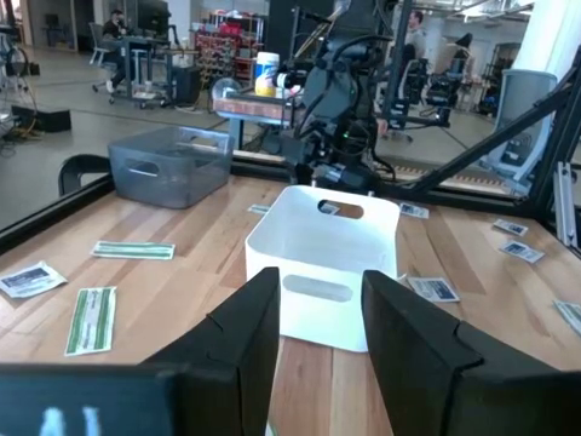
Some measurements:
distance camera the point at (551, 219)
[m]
Roughly 0.694 m from the viewpoint.
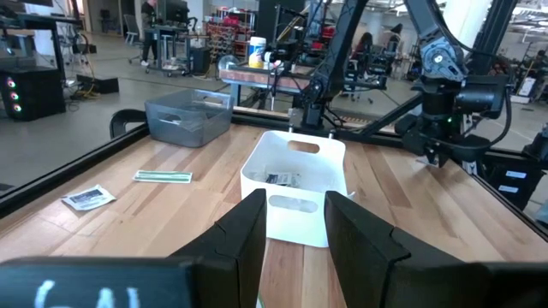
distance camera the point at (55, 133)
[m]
Roughly 2.699 m from the viewpoint.
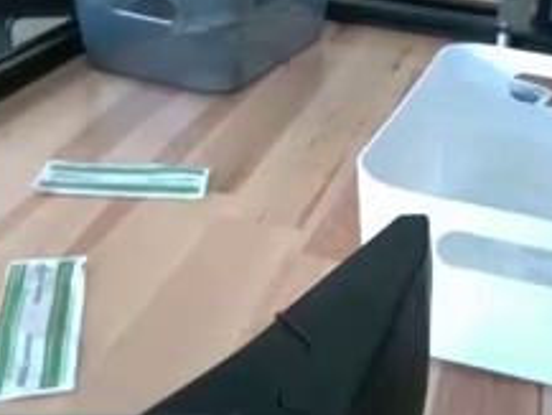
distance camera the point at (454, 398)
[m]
Roughly 0.335 m from the viewpoint.
